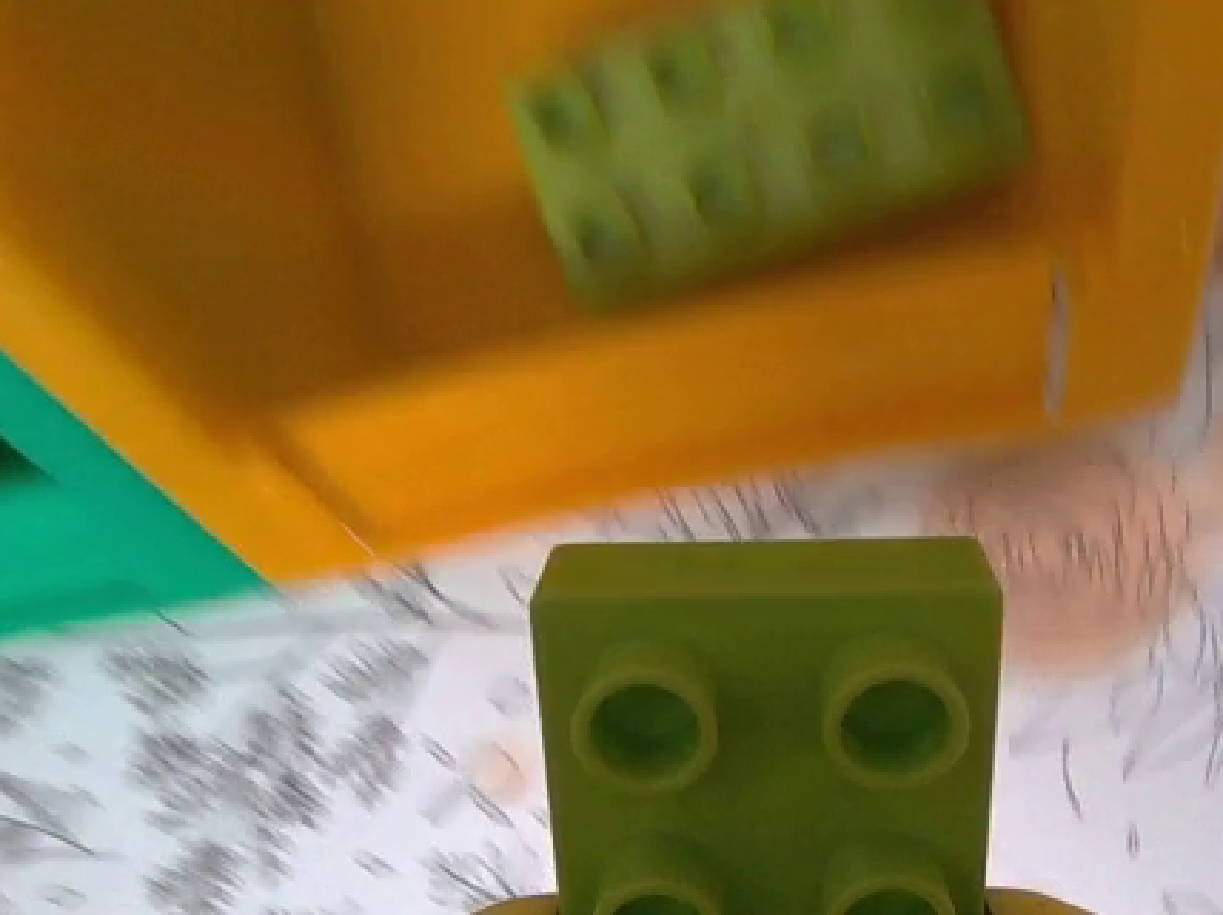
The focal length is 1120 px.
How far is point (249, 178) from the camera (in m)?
0.142
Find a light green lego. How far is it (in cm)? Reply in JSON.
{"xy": [768, 711], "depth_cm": 7.7}
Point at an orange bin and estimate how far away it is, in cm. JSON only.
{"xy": [181, 92], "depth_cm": 13.1}
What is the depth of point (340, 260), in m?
0.162
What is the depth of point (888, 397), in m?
0.132
